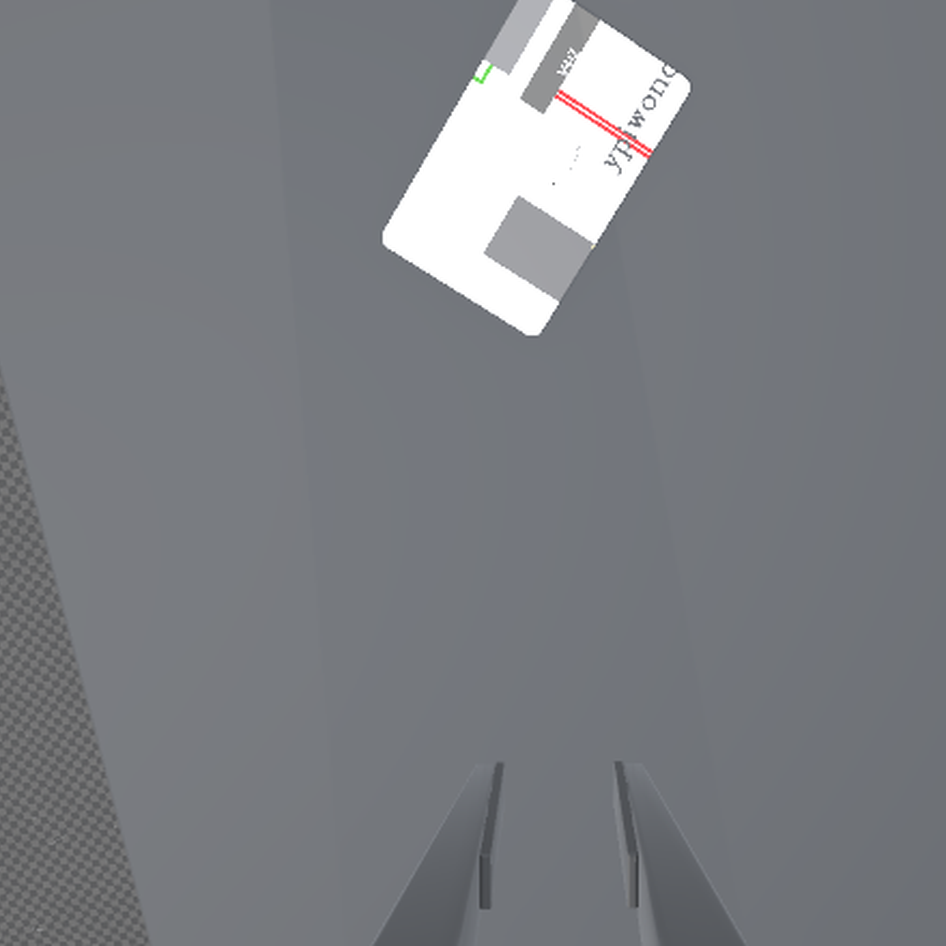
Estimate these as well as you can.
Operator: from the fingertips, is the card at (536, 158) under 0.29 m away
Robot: yep
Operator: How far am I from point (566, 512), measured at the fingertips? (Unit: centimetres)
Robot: 15.5 cm
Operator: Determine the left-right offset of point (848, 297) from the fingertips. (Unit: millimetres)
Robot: 86 mm right
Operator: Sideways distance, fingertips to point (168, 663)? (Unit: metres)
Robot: 0.124 m left
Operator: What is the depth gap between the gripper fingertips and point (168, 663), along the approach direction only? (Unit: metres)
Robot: 0.160 m
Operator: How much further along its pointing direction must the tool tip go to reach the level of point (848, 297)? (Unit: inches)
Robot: 5.7 in
